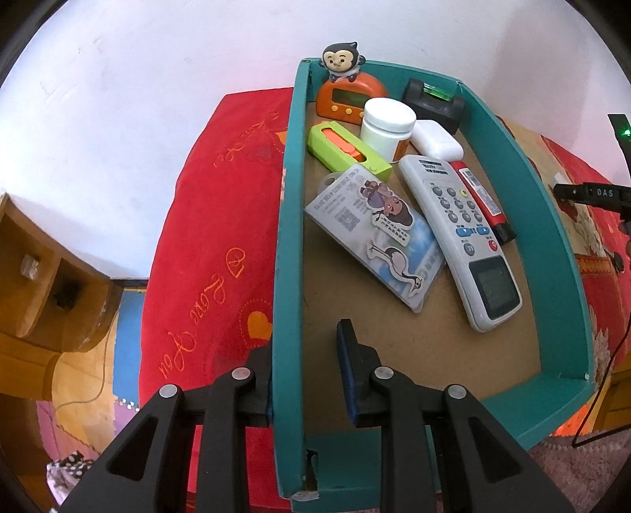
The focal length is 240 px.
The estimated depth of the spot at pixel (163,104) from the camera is 240 millimeters.
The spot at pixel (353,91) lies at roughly 177 millimeters from the camera.
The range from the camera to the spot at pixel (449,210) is 136 millimeters.
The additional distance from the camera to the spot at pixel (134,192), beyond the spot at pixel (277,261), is 307 millimeters.
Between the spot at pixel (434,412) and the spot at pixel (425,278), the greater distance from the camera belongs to the spot at pixel (425,278).
